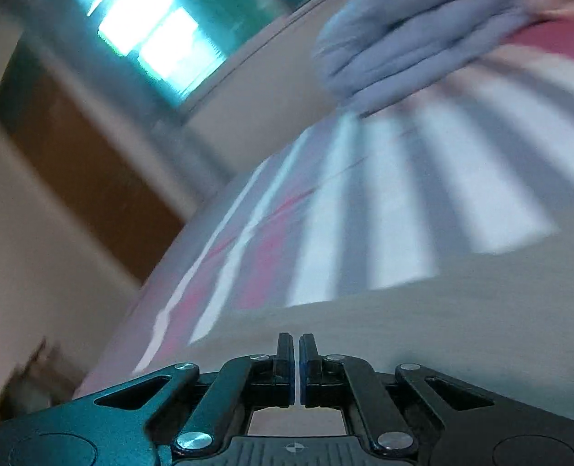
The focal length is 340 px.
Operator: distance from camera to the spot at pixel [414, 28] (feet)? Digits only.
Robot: 2
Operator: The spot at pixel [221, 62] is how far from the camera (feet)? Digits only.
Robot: 5
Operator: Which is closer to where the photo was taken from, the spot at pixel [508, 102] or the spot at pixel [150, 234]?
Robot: spot at pixel [508, 102]
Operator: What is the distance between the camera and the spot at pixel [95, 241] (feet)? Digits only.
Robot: 7
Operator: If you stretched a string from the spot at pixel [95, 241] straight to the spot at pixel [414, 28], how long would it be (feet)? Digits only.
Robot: 8
